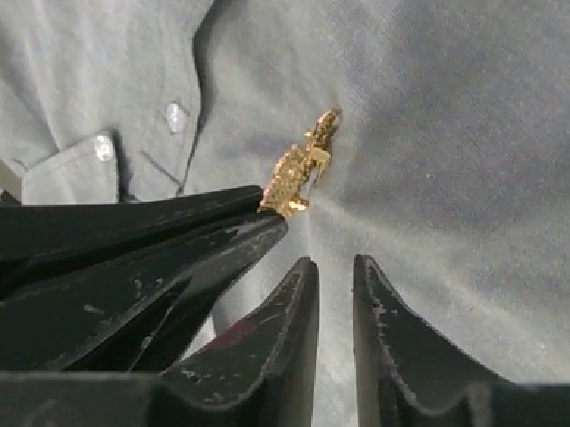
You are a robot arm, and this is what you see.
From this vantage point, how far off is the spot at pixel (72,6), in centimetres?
25.9
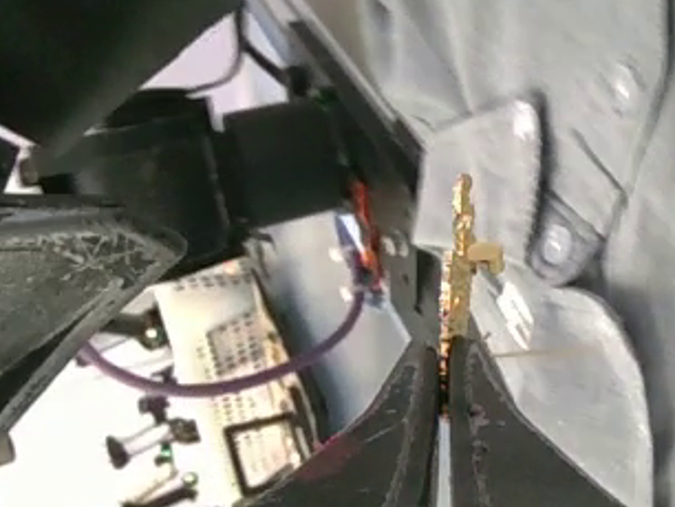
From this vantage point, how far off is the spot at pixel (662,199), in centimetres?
20.7
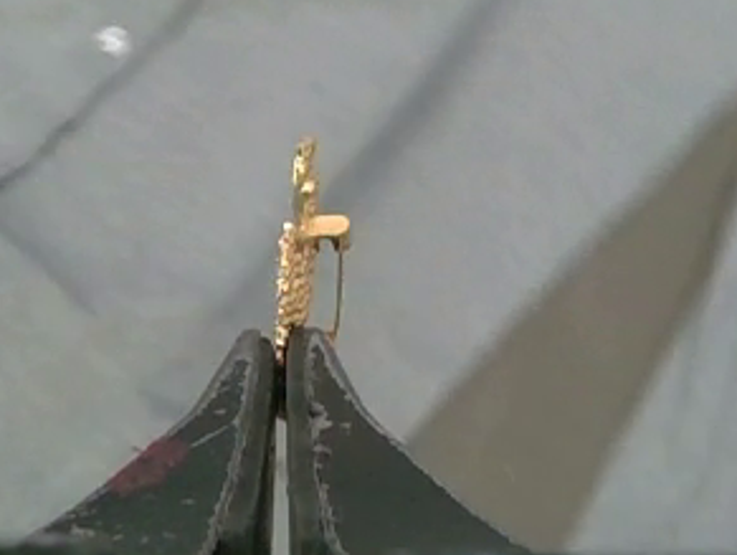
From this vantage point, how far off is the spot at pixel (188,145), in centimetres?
36.3
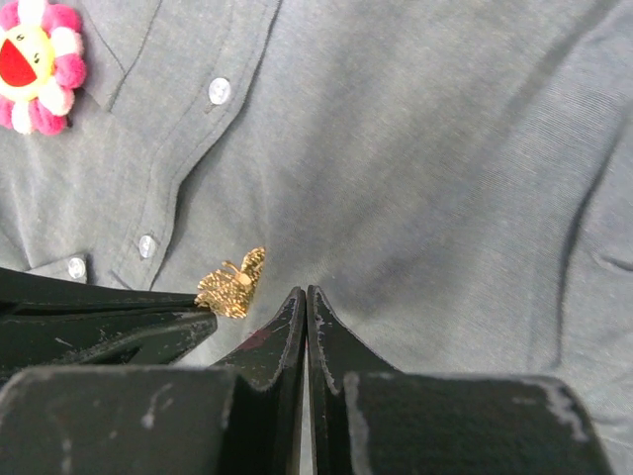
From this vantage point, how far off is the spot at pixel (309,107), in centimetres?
16.1
